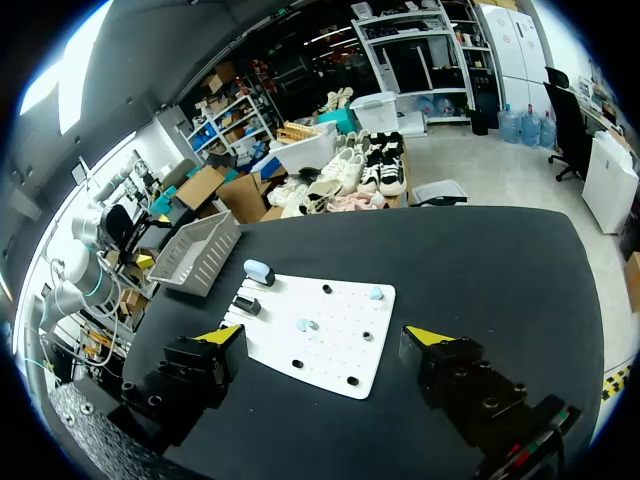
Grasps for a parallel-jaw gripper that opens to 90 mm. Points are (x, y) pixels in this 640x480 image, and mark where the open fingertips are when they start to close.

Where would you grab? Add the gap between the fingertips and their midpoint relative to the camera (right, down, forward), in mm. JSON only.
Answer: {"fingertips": [[297, 375], [301, 353]], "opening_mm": 32, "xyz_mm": [-33, 153, 253]}

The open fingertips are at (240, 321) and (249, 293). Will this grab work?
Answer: Yes

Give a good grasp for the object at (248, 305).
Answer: [[243, 322], [258, 295]]

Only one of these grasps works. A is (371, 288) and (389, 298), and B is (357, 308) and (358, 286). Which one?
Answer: A

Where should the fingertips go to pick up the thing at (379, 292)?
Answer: [[377, 284], [377, 306]]

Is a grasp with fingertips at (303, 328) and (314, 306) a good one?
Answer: No

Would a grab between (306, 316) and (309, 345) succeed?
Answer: Yes

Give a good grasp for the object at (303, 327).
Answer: [[293, 322], [328, 336]]

